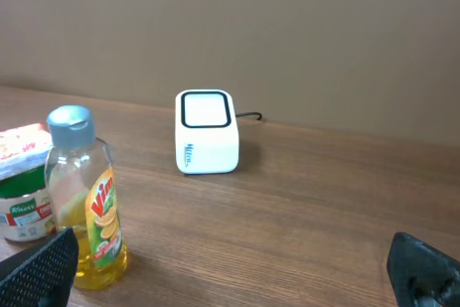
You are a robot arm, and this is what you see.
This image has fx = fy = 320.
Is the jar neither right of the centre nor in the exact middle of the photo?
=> Yes.
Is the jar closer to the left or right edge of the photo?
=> Left.
